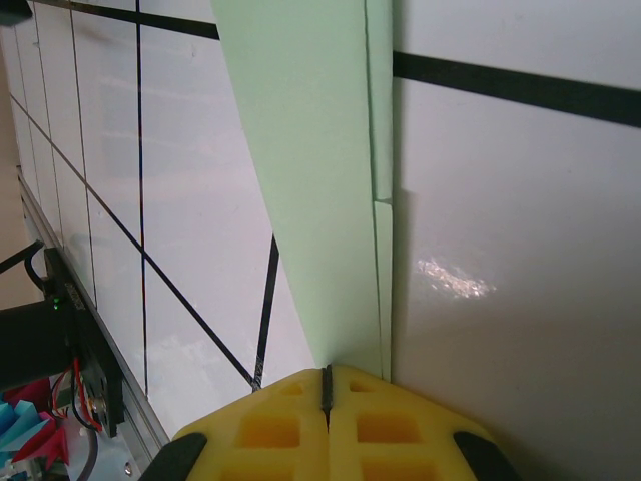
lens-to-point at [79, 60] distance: 8.5 inches
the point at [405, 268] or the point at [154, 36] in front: the point at [405, 268]
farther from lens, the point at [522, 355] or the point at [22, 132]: the point at [22, 132]
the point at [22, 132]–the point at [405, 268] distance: 20.3 inches
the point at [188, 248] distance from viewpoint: 5.9 inches
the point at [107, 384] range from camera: 10.5 inches
